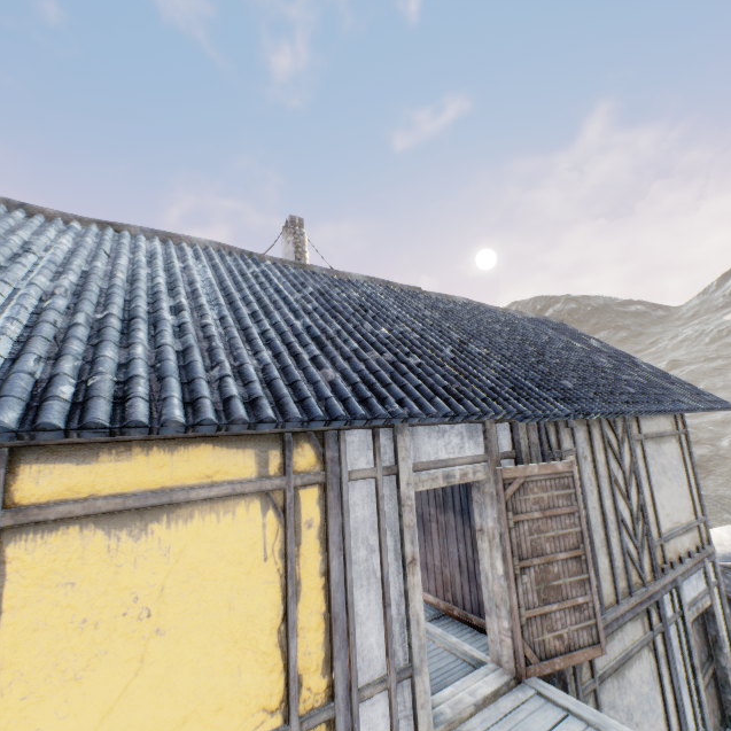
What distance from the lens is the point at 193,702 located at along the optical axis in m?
2.47

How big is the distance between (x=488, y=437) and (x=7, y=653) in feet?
14.1

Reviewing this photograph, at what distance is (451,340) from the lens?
5607 millimetres

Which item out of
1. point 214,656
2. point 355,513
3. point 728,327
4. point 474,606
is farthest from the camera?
point 728,327

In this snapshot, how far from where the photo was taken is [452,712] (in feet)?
11.5

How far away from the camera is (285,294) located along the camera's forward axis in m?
4.94

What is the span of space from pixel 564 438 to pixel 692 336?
86.2 meters

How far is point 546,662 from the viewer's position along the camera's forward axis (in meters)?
4.04

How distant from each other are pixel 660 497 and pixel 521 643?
465 cm

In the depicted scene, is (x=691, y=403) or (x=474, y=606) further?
(x=691, y=403)

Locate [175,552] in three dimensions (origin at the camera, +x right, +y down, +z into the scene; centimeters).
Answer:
(-133, 131, 257)

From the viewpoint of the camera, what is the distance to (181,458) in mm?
2700

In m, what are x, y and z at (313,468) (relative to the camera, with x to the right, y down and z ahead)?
(-0.45, 0.91, 3.23)

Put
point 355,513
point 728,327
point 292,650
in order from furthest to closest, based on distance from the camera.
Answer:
point 728,327
point 355,513
point 292,650

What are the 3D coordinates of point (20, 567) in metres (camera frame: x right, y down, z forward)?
(-2.02, 1.18, 2.15)

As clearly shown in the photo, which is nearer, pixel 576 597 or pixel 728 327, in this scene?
pixel 576 597

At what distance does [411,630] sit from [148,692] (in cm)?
211

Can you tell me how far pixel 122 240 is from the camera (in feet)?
15.8

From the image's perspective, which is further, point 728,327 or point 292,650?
point 728,327

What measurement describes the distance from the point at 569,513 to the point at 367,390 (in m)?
3.18

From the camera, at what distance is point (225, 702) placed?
2.56 m

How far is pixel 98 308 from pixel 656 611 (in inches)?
344

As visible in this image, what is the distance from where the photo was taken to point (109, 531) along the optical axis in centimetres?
240
